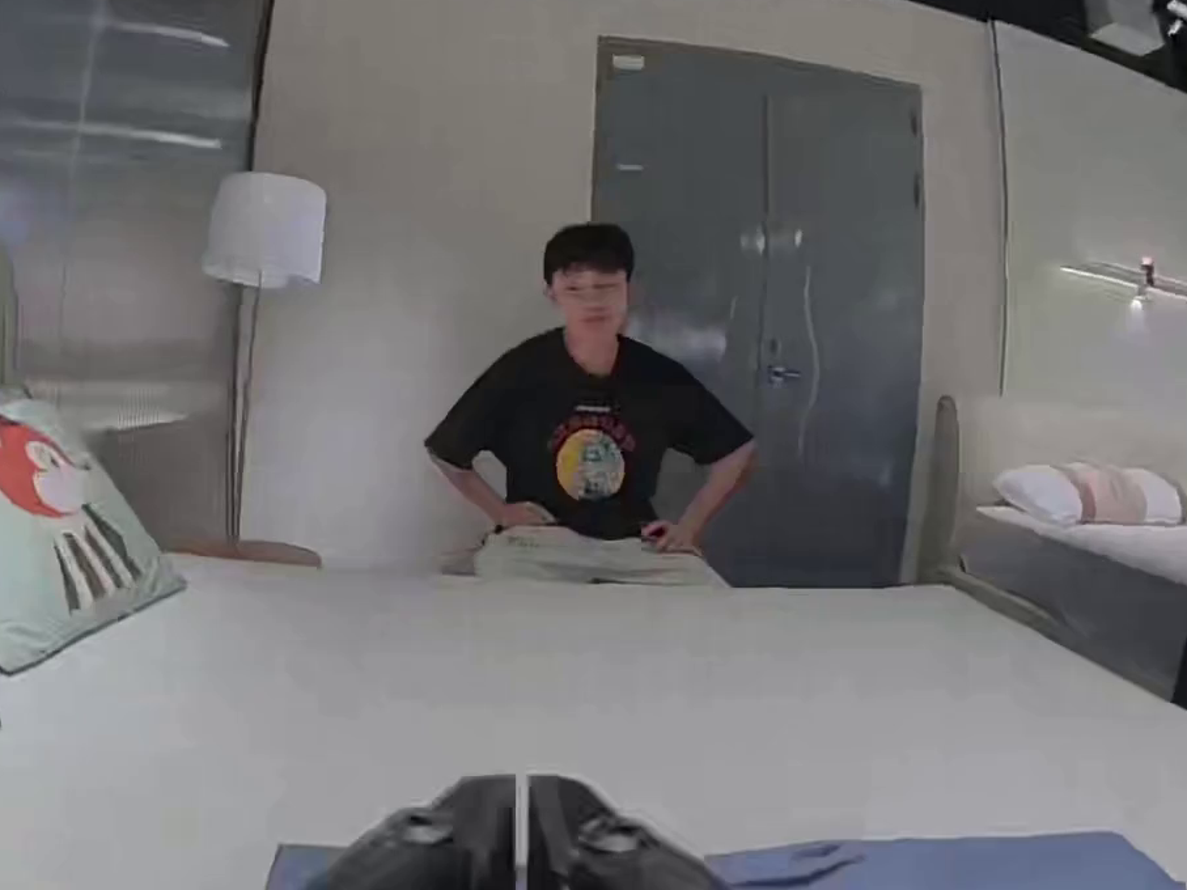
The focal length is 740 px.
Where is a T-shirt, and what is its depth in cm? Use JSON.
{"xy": [584, 441], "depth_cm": 165.2}
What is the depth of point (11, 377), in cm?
128.7
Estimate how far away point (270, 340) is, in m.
2.731
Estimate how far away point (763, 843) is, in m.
0.533
